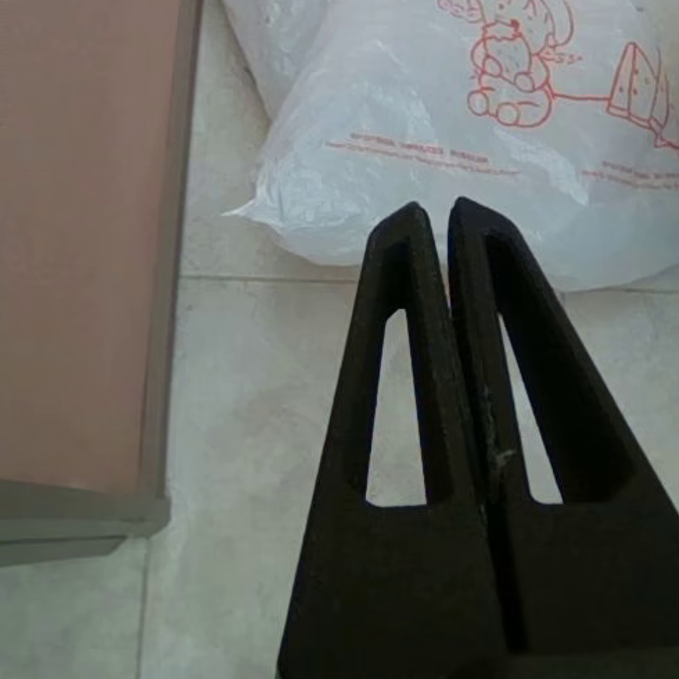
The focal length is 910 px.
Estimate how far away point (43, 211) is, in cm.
41.1
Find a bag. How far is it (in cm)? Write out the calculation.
Pixel: (437, 20)
Endpoints: (256, 78), (654, 39)
Apparent span = √((654 - 256)² + (78 - 39)²) = 400 px
True span ≈ 30.7 cm
Depth = focal length · true span / apparent span = 910 · 30.7 / 400 = 69.8 cm
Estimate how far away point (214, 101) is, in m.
0.752
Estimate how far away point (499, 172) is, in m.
0.607
